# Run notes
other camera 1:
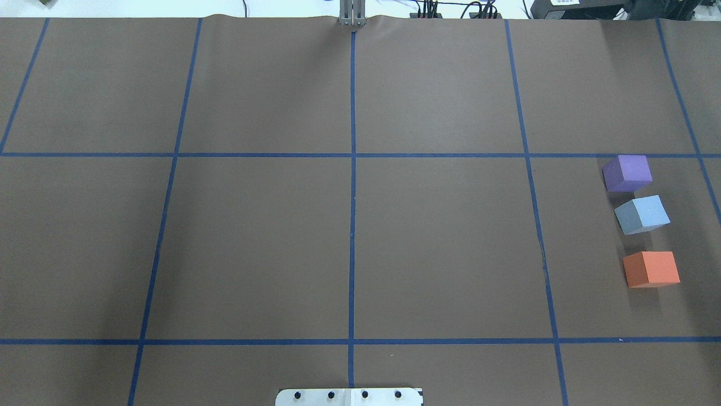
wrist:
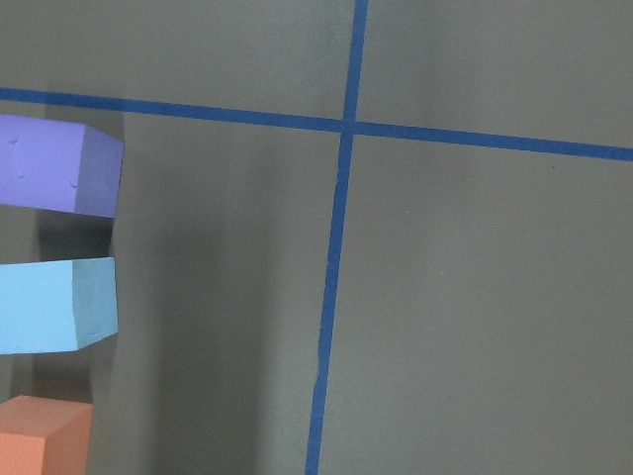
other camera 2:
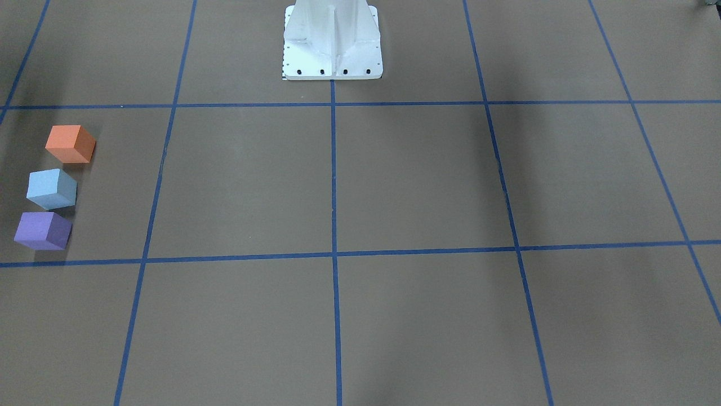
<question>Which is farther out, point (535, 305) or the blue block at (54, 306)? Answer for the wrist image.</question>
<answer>Point (535, 305) is the farther one.</answer>
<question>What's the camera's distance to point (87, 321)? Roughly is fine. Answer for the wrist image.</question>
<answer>It's 316 millimetres away.</answer>
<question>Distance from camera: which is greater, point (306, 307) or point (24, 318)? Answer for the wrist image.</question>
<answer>Point (306, 307) sits farther back.</answer>
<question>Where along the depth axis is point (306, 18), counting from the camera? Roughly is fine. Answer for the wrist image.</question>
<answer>Somewhere near 366 millimetres.</answer>
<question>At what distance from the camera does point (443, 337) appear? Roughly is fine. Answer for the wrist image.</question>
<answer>Estimated at 360 millimetres.</answer>
